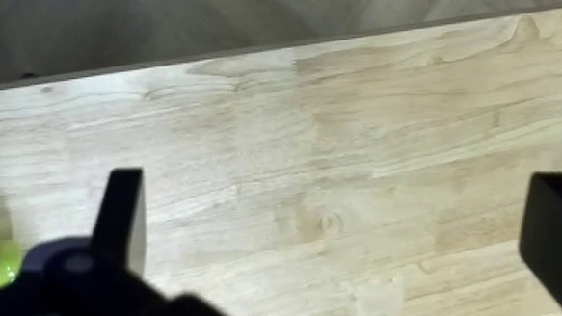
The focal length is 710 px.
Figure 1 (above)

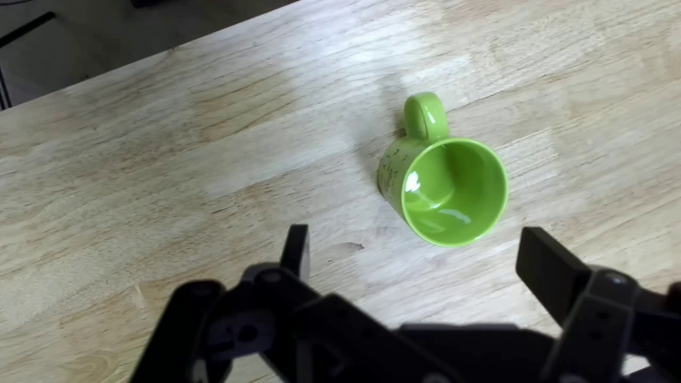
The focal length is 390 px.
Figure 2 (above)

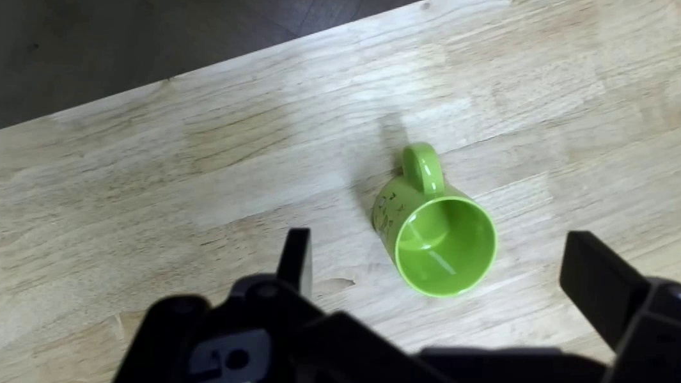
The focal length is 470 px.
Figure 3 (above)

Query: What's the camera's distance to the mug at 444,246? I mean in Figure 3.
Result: Roughly 45 cm.
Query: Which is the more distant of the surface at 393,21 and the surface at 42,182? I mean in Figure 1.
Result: The surface at 393,21 is the farther one.
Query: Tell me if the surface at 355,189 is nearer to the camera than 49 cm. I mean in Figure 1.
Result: No
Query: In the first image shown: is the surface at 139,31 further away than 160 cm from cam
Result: No
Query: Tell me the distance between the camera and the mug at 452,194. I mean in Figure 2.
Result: The depth is 39 cm.
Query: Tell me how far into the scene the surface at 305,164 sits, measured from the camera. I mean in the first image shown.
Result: Estimated at 66 cm.
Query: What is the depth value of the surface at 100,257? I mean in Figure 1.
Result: The depth is 12 cm.
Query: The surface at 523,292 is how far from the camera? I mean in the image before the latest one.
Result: 43 cm from the camera.
